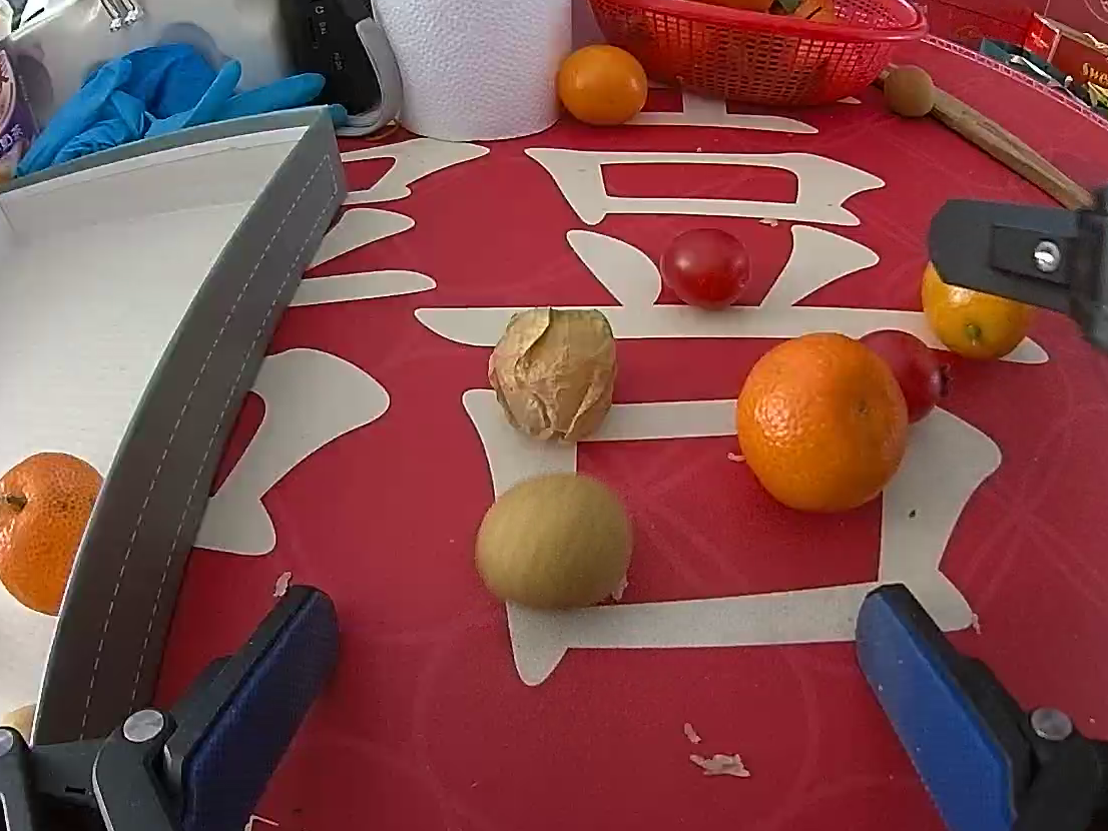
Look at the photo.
Across the image, toward the white tray near (140, 294), which way does the small yellow-orange citrus need to go? Left or right? -> left
In the image, should the cherry tomato near (704, 265) move up or down to reach the loose orange near (602, 82)? -> up
Would getting the paper towel roll to the kiwi involve moving it closer to the camera or farther from the camera? -> closer
If the kiwi is the reference, is the cherry tomato near (704, 265) farther from the camera or closer? -> farther
From the camera's view, does the paper towel roll sit to the right or to the left of the white tray near (140, 294)? -> right
